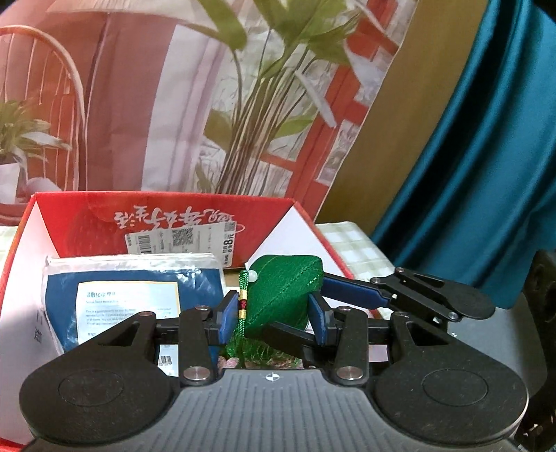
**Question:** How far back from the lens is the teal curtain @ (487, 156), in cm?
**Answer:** 39.2 cm

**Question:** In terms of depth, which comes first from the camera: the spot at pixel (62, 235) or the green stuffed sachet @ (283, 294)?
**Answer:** the green stuffed sachet @ (283, 294)

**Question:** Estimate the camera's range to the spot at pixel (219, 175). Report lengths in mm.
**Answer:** 465 mm

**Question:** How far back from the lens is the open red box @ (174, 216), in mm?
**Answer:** 258 mm

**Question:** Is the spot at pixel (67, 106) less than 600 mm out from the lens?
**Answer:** yes

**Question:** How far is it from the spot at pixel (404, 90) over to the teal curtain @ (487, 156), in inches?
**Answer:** 9.3 in

